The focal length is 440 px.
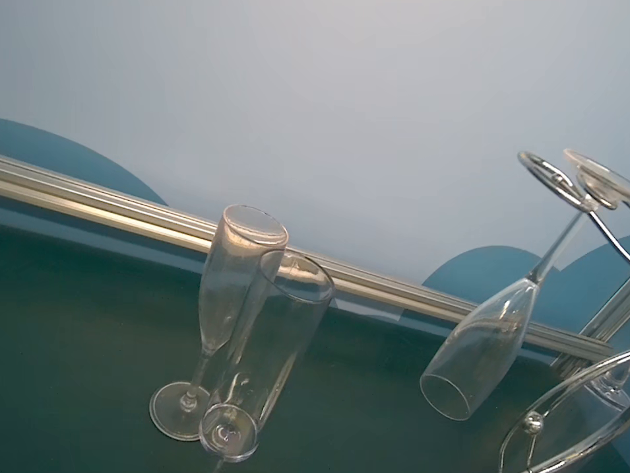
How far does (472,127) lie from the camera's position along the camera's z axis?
608 mm

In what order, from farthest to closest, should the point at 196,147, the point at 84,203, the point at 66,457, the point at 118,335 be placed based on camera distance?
the point at 196,147
the point at 84,203
the point at 118,335
the point at 66,457

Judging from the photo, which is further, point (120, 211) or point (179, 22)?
point (120, 211)

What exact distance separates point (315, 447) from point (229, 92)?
379mm

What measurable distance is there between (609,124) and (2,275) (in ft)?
2.593

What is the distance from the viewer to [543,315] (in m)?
0.833

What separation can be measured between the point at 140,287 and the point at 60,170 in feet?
0.497

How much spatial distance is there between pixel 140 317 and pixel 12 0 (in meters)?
0.305

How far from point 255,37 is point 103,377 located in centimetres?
36.1

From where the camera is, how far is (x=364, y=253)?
0.678 meters

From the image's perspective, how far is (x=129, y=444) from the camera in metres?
0.376

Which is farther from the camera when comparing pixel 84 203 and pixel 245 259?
pixel 84 203

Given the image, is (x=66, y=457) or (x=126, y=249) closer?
(x=66, y=457)

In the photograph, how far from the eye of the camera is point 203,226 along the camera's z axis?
554mm

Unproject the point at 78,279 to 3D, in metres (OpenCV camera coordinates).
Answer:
(-0.270, 0.050, 0.512)

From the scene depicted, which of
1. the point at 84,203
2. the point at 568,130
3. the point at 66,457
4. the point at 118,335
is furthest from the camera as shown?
the point at 568,130

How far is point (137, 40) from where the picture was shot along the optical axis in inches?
19.05

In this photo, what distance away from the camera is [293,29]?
1.664ft

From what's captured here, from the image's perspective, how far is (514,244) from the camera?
72.9cm

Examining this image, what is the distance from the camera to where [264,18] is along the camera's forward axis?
1.632 ft

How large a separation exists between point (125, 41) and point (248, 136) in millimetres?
152

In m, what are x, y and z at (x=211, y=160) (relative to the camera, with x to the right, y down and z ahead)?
(-0.127, -0.080, 0.560)

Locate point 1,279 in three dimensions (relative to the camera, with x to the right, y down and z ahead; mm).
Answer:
(-327, 44, 468)
